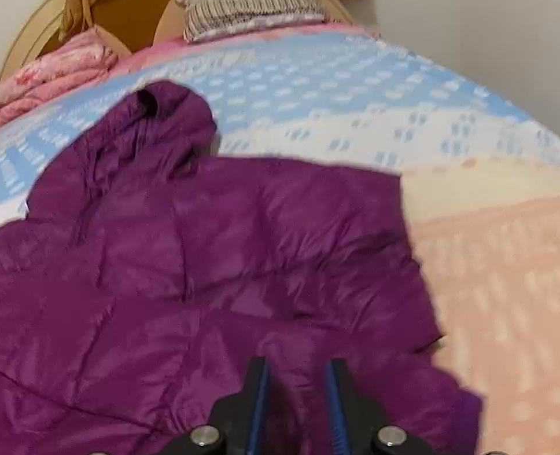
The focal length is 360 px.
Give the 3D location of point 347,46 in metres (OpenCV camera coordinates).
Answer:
(0.156, -0.442, 0.751)

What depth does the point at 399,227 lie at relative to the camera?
18.9cm

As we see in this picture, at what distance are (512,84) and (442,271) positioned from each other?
142.7 centimetres

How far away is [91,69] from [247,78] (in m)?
0.851

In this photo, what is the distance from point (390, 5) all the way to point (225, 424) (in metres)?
1.787

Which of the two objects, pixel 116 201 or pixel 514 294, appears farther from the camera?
pixel 116 201

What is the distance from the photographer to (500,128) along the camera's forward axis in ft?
1.141

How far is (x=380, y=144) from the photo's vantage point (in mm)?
327

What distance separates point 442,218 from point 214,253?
0.160 meters

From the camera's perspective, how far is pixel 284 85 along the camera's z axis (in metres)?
0.524

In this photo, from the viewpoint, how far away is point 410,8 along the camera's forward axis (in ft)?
4.479

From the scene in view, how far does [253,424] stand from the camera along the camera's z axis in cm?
7.7

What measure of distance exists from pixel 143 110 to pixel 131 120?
23 mm

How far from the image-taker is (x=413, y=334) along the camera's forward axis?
14.6 cm

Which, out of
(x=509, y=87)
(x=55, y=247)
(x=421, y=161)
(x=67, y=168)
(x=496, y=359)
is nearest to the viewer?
(x=496, y=359)

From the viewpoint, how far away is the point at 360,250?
0.180 metres

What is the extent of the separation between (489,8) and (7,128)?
1.869 m

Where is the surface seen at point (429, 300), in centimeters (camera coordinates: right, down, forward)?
(7.3, 3.4, 15.7)

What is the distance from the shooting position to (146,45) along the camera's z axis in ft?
4.483

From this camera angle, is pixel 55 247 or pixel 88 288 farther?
pixel 55 247

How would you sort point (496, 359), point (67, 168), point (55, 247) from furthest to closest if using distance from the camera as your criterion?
point (67, 168)
point (55, 247)
point (496, 359)

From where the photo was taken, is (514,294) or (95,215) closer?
(514,294)

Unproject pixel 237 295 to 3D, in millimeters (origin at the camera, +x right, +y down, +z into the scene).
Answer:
(-22, 35, 179)
